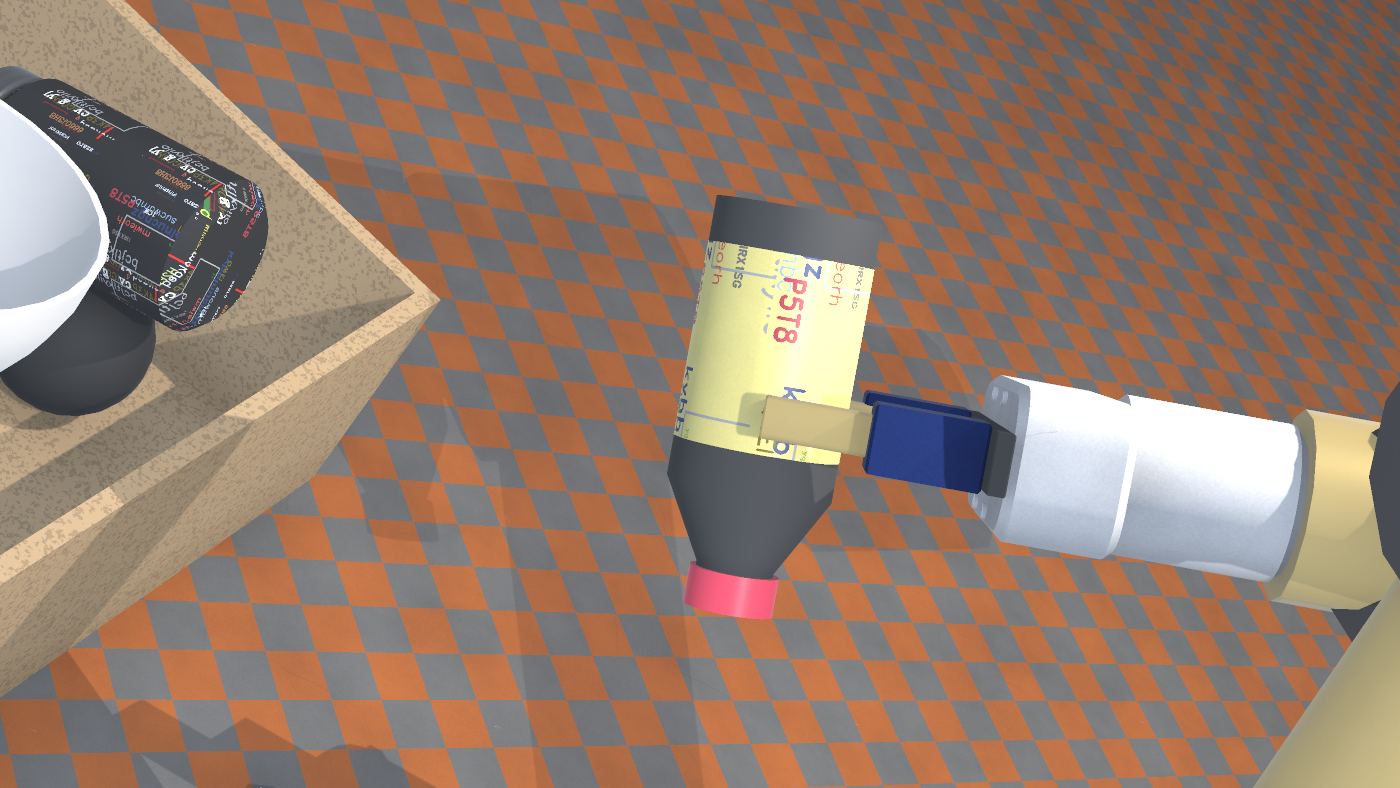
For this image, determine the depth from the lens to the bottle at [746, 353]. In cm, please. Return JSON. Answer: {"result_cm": 76.3}
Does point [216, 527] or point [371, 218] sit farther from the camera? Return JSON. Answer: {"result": "point [371, 218]"}
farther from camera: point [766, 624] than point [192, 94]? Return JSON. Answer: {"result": true}
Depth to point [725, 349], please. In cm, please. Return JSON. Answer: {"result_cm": 76.6}
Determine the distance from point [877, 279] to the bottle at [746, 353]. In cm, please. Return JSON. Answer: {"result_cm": 67.2}
